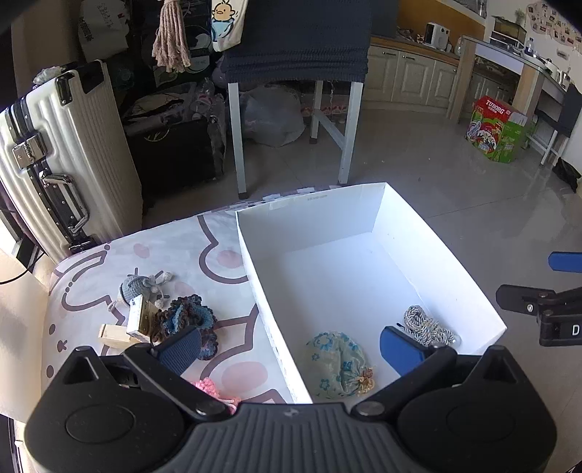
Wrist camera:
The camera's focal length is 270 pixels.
Q1. the depth at point x=502, y=210?
A1. The estimated depth of point x=502, y=210 from the camera is 89.0 cm.

Q2. From the camera, how far is point x=218, y=298?
A2. Along the camera's viewing axis, point x=218, y=298 is 41.5 cm out.

Q3. Am I right that point x=406, y=152 is closer to the camera than point x=271, y=360, or not? True or false?
A3. False.

Q4. Based on this photo, what's the distance between point x=502, y=210 and point x=271, y=360?
A4. The segment joining point x=502, y=210 and point x=271, y=360 has a length of 115.1 cm.

